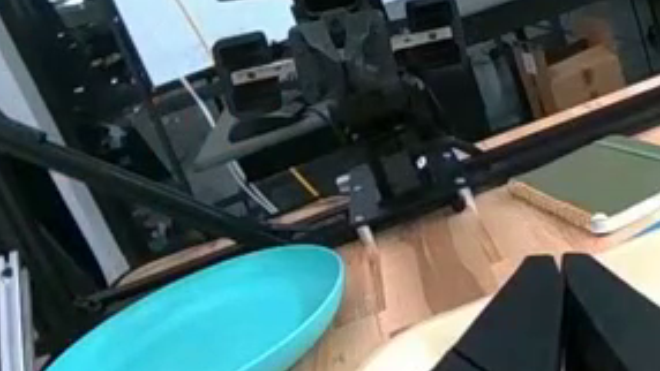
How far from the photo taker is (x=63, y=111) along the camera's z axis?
3.782m

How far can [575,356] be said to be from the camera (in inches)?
3.35

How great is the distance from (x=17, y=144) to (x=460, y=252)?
411 millimetres

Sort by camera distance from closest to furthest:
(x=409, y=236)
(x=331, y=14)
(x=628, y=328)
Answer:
(x=628, y=328) → (x=331, y=14) → (x=409, y=236)

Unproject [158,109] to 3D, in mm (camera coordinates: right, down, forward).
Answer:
(-694, -326, 3384)

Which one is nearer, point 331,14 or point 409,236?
point 331,14

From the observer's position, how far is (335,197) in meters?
0.880

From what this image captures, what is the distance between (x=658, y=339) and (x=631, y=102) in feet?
2.525

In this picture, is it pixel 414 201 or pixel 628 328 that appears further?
pixel 414 201

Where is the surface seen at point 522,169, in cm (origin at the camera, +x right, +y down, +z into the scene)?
(19.8, -1.6, 74.9)

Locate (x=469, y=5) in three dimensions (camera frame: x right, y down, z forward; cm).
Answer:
(22.2, -28.5, 116.2)

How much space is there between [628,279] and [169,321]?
0.409m

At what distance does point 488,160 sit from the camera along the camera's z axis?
787mm

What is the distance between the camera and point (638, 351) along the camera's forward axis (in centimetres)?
7.0

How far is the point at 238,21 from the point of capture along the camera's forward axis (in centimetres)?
307.1

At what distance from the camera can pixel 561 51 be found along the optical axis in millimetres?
3169

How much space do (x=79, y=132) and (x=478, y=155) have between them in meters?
3.289

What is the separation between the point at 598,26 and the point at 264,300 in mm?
2798

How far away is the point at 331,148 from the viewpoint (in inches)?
43.69

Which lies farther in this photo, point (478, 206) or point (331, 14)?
point (478, 206)

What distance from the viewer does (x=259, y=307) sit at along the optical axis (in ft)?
2.210

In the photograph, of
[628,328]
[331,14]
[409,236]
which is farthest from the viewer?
[409,236]

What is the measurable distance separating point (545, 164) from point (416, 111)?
0.469 ft
